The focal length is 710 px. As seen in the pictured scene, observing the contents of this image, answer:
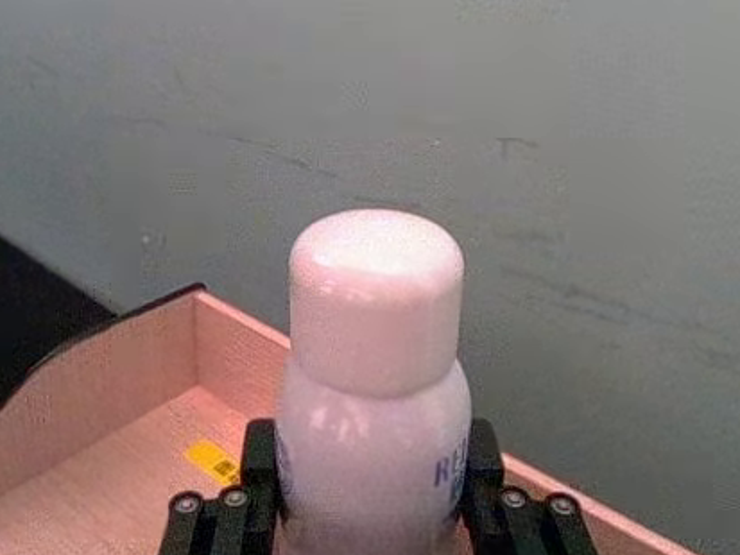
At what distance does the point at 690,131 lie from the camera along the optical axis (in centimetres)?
25.6

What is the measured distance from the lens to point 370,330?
0.123 metres

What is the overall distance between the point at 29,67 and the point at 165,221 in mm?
184

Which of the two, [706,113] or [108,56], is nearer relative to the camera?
[706,113]

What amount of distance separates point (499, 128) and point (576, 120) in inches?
1.35

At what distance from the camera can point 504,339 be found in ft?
1.122

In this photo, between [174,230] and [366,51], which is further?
[174,230]

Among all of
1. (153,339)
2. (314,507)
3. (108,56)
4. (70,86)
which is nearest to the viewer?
(314,507)

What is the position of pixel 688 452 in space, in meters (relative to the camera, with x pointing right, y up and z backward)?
(0.132, -0.072, -0.304)

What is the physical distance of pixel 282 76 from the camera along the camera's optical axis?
14.51 inches

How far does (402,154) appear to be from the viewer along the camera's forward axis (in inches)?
13.37

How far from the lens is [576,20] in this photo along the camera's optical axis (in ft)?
0.869

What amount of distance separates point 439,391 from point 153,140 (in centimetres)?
38.0

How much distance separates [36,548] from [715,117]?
293mm

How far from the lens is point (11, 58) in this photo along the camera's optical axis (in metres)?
0.542

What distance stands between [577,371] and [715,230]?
0.091 meters

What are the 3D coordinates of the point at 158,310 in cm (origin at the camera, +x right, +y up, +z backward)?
(-9.6, -1.5, -31.8)

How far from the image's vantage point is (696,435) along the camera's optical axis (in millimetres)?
300

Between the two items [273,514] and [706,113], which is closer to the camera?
[273,514]

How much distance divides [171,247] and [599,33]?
33.2 centimetres

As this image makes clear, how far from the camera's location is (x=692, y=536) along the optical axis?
0.318 meters

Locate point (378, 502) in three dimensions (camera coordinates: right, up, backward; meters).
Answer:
(0.002, -0.042, -0.136)

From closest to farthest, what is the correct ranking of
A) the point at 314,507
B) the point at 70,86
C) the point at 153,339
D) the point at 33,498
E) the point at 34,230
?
1. the point at 314,507
2. the point at 33,498
3. the point at 153,339
4. the point at 70,86
5. the point at 34,230
